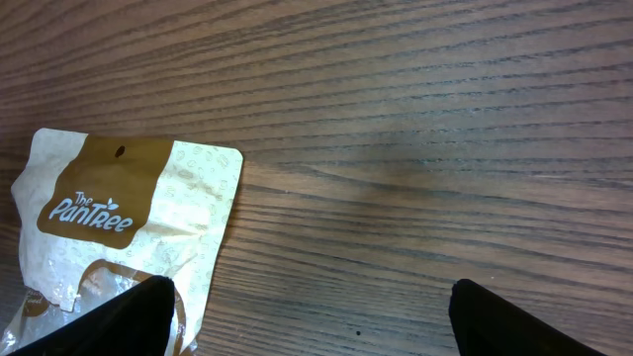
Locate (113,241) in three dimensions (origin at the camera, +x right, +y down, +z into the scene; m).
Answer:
(-0.104, 0.034, 0.165)

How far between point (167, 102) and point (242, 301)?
125 millimetres

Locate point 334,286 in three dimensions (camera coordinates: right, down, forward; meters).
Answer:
(0.011, 0.057, 0.166)

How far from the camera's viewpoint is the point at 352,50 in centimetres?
16.4

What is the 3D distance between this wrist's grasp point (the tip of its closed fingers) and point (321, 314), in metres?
0.082

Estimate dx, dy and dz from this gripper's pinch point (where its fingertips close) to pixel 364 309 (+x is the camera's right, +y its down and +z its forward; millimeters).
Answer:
(26, 32, 67)

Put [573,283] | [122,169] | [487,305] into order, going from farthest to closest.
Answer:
[122,169]
[573,283]
[487,305]

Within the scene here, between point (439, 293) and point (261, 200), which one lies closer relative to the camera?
point (439, 293)

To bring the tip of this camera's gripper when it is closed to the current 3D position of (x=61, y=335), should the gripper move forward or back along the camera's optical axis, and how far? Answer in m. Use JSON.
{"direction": "back", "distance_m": 0.035}

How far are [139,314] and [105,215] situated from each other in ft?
0.398

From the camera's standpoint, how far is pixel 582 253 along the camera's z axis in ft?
0.455

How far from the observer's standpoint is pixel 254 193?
0.178m

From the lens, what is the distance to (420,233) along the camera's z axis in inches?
6.12

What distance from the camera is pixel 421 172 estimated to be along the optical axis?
156 millimetres

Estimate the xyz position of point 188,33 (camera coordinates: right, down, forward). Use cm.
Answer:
(-7.4, -8.5, 18.9)

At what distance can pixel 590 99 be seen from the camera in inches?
5.44

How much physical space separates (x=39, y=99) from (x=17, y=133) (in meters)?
0.031

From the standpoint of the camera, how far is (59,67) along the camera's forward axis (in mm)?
214

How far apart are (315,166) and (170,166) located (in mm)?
81

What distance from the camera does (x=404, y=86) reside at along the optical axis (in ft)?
0.518

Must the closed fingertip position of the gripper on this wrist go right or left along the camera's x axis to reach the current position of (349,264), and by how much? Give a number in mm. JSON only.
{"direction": "right", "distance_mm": 19}

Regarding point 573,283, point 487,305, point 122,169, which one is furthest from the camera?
point 122,169

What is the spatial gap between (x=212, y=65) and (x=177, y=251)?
10.6 centimetres

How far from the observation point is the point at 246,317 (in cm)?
17.9

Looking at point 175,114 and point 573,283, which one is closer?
point 573,283

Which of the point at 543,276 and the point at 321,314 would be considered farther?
the point at 321,314
